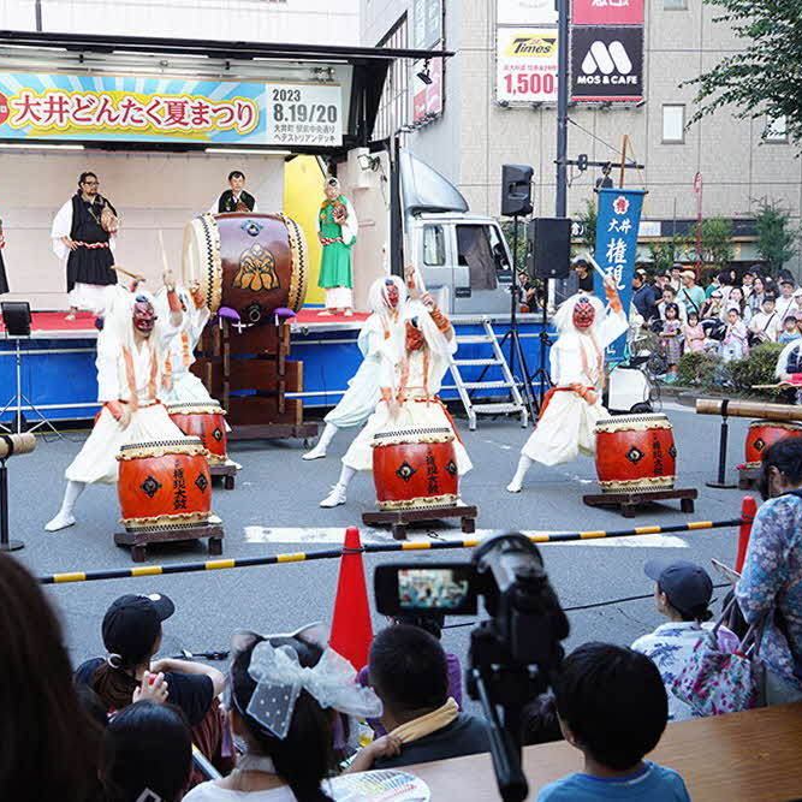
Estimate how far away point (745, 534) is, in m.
5.156
